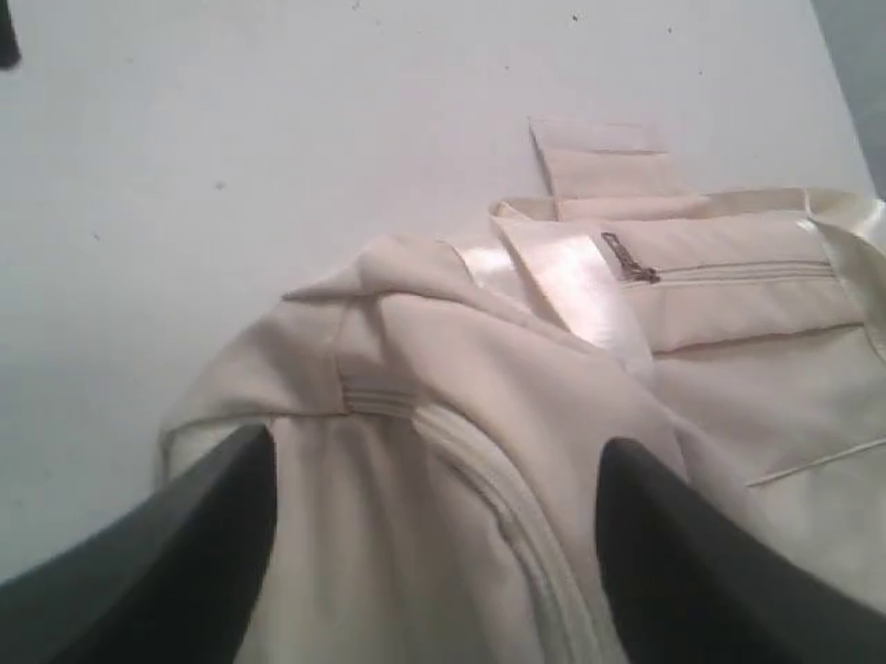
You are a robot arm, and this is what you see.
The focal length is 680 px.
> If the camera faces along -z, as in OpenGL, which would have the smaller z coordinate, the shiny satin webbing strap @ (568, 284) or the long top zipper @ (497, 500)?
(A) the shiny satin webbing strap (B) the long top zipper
A
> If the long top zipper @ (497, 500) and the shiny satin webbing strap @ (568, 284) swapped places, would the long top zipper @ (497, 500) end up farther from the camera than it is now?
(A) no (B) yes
B
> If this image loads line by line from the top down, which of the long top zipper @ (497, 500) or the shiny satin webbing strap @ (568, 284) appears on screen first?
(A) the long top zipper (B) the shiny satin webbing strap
B
